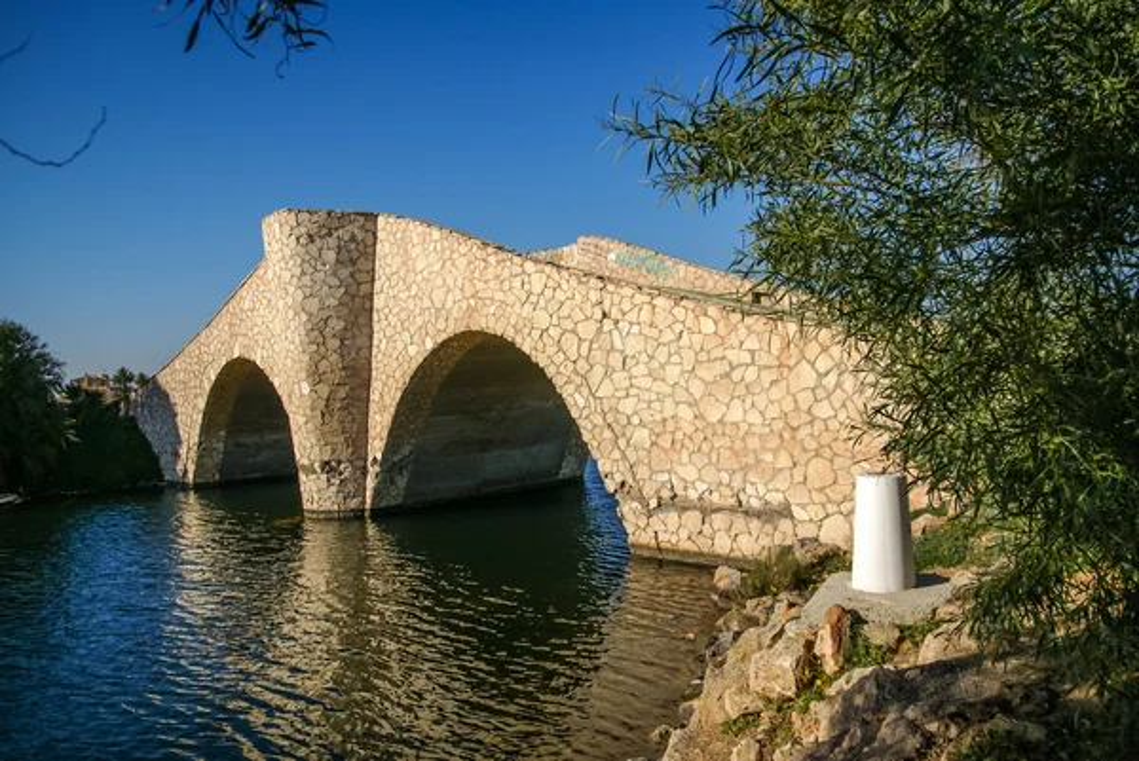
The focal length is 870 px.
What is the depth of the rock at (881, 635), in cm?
520.7
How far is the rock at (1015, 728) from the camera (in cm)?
361.5
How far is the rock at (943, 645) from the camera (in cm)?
465.2
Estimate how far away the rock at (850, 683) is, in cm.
470.1
